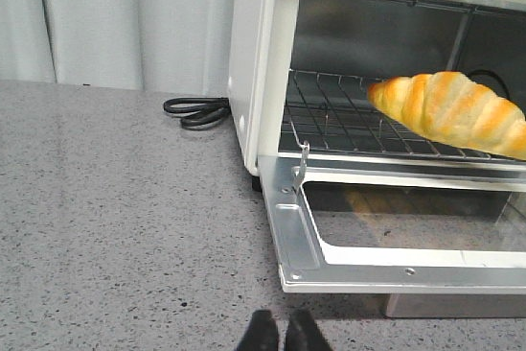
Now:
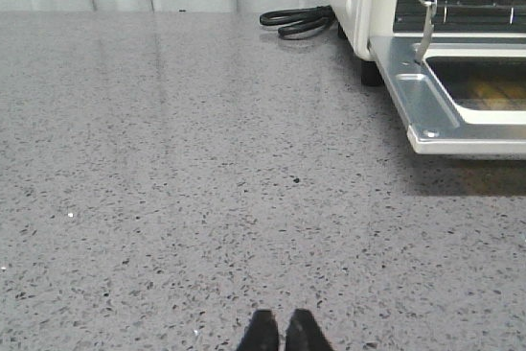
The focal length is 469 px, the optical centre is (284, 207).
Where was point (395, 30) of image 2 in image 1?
[280, 149]
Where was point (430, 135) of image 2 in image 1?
[295, 278]
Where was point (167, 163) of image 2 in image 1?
[60, 284]
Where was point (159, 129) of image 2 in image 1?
[55, 241]
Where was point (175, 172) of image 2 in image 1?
[68, 295]
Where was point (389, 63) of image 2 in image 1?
[271, 191]
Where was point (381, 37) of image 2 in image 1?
[267, 158]
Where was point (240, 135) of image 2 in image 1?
[134, 249]
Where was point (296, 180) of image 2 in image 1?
[183, 304]
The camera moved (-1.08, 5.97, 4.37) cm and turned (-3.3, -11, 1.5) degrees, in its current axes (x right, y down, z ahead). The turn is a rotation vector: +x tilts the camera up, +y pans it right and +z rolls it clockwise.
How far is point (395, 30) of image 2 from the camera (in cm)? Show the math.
Match in image 1: (280, 149)
Lens distortion: small
Corrected for the turn = (280, 149) rotated by (3.3, 11, -1.5) degrees = (369, 119)
Disparity in y = 119 - 30 = 89 px
Pixels from centre = 119 - 207 = -88 px
Depth = (focal length × move down - pixels from centre × move ahead) / disparity = (469 × 5.97 - (-88) × 4.37) / 89 = (2799.93 - (-384.56)) / 89 = 3184.49 / 89 = 35.8 cm
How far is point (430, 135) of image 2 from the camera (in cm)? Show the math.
Match in image 1: (295, 278)
Lens distortion: small
Corrected for the turn = (295, 278) rotated by (3.3, 11, -1.5) degrees = (388, 250)
Disparity in y = 250 - 135 = 115 px
Pixels from centre = 250 - 207 = 43 px
Depth = (focal length × move down - pixels from centre × move ahead) / disparity = (469 × 5.97 - 43 × 4.37) / 115 = (2799.93 - 187.91) / 115 = 2612.02 / 115 = 22.7 cm
